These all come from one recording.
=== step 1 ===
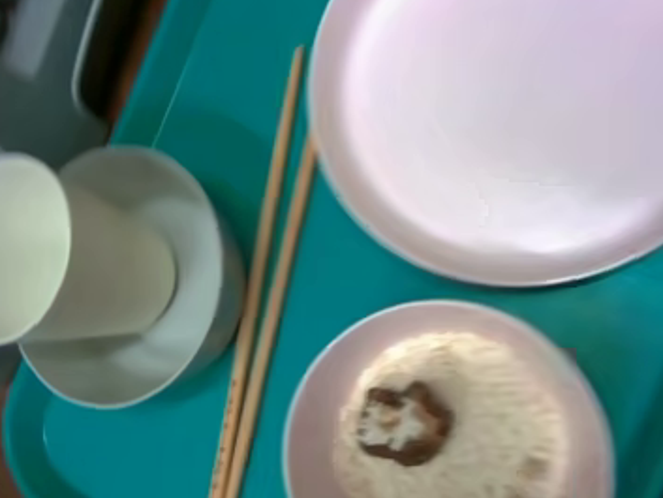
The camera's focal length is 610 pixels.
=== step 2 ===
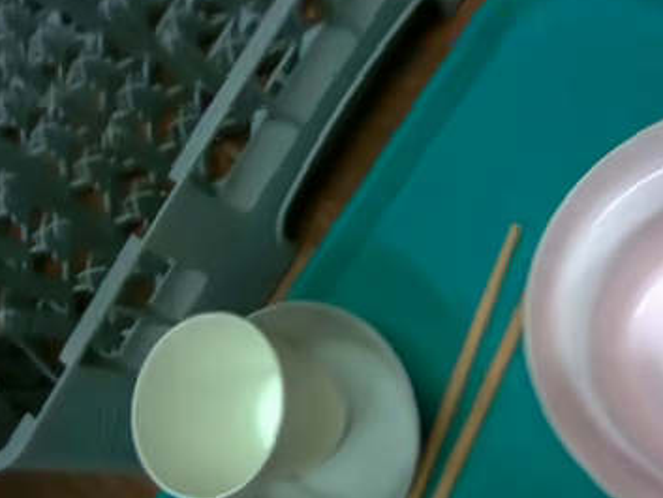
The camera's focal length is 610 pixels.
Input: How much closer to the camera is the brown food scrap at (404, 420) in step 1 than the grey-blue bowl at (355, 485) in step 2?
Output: 0.062 m
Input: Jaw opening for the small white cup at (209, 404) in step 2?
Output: 0.084 m
